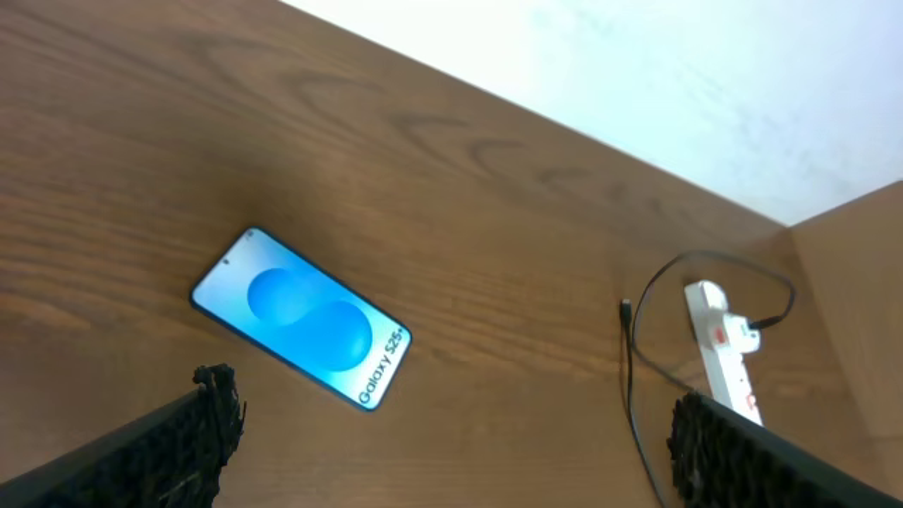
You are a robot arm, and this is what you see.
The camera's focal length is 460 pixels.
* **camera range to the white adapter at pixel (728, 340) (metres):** 0.571
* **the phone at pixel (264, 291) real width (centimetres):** 7.4
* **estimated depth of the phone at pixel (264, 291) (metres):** 0.335
